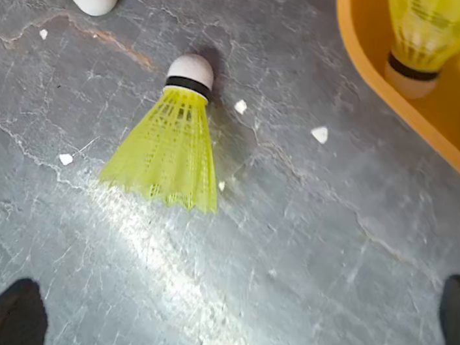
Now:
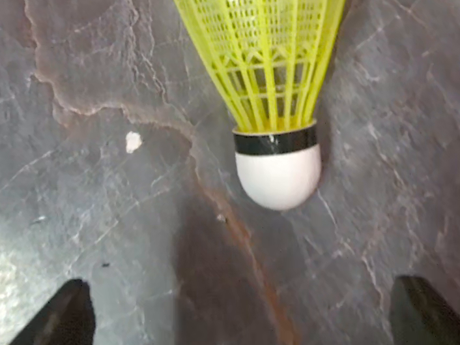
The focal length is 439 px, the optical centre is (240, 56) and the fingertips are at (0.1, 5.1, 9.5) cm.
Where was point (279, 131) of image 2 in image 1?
out of view
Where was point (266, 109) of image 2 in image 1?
out of view
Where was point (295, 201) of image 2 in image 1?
[111, 3]
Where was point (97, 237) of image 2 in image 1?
[50, 79]
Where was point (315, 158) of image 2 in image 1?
out of view
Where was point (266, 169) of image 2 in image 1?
out of view
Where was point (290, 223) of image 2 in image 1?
[124, 17]
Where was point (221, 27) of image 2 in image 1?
out of view
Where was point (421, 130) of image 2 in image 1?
out of view
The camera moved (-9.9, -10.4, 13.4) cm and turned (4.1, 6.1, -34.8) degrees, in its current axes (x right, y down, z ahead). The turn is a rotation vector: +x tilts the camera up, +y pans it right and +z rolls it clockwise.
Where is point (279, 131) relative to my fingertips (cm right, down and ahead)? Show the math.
Same point in image 1: out of view, so can't triangulate
Depth by eye ≈ 12.6 cm
Right of the camera ≈ 1.1 cm
Down from the camera ≈ 2.0 cm
From the fingertips = (right, down, depth) − fingertips = (1.1, 2.0, 12.6) − (0.1, 5.1, 9.5) = (1.0, -3.1, 3.1) cm
Between the fingers? no
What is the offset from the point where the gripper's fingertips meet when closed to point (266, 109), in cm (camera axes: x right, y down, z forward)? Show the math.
Same point in image 1: out of view, so can't triangulate
Depth by eye ≈ 12.8 cm
Right of the camera ≈ 0.8 cm
Down from the camera ≈ 1.4 cm
From the fingertips = (right, down, depth) − fingertips = (0.8, 1.4, 12.8) − (0.1, 5.1, 9.5) = (0.7, -3.7, 3.3) cm
Between the fingers? no
